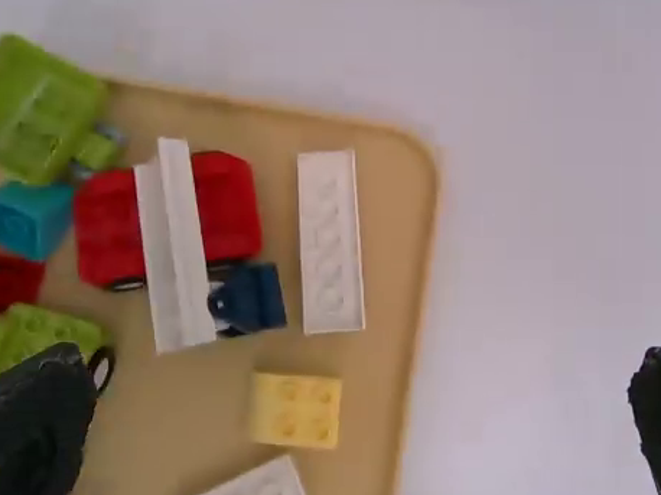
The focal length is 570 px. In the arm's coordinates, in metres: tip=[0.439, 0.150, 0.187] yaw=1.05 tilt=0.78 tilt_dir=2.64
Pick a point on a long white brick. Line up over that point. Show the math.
Long white brick: pixel (331, 240)
Spot straight below the gripper: (368, 365)
Gap right in the picture ≈ -0.019 m
Gap up in the picture ≈ 0.064 m
Picture right, in the arm's axes = (cos(yaw), sin(yaw)) = (cos(1.05), sin(1.05)) = (0.498, 0.867)
Picture up, in the arm's axes = (-sin(yaw), cos(yaw)) = (-0.867, 0.498)
Move = gap right × picture right + gap up × picture up = -0.019 × (0.498, 0.867) + 0.064 × (-0.867, 0.498) = (-0.065, 0.015) m
Goal = tip + move = (0.439, 0.150) + (-0.065, 0.015) = (0.374, 0.165) m
Distance to move = √((-0.065)² + 0.015²) = 0.067 m
Lined up to begin with (within 0.02 m)? 0.067 ≥ 0.02, so no
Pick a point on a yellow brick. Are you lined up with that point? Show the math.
Yellow brick: pixel (298, 409)
Spot straight below the gripper: (368, 365)
Gap right in the picture ≈ -0.035 m
Gap up in the picture ≈ -0.020 m
Picture right, in the arm's axes = (cos(yaw), sin(yaw)) = (cos(1.05), sin(1.05)) = (0.498, 0.867)
Picture up, in the arm's axes = (-sin(yaw), cos(yaw)) = (-0.867, 0.498)
Move = gap right × picture right + gap up × picture up = -0.035 × (0.498, 0.867) + (-0.020) × (-0.867, 0.498) = (0.000, -0.040) m
Goal = tip + move = (0.439, 0.150) + (0.000, -0.040) = (0.439, 0.110) m
Distance to move = √(0.000² + (-0.040)²) = 0.040 m
Lined up (within 0.02 m)? 0.040 ≥ 0.02, so no
